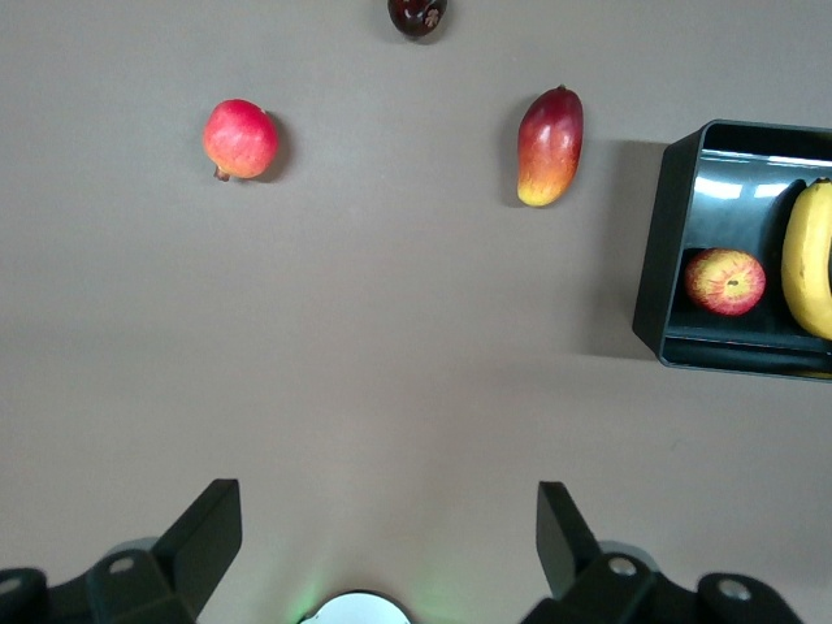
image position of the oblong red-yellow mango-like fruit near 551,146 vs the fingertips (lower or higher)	higher
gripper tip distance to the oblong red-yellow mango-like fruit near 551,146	17.7 inches
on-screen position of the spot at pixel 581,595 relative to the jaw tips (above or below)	below
